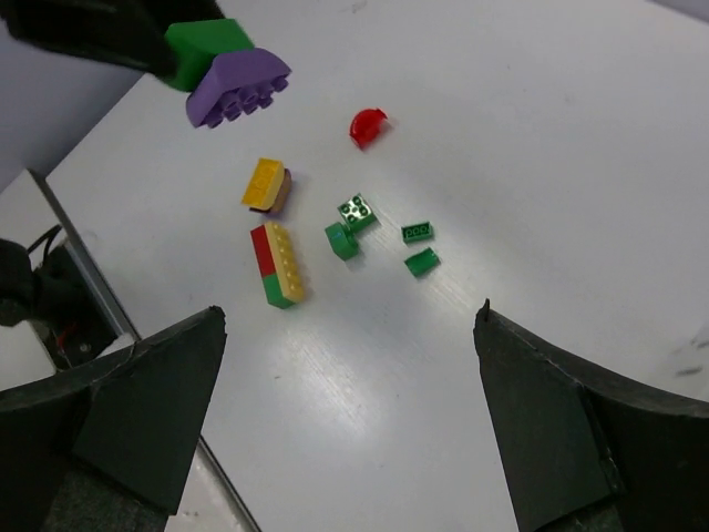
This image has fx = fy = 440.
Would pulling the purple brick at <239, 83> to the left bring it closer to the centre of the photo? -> no
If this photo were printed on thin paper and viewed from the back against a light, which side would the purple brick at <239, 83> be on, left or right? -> right
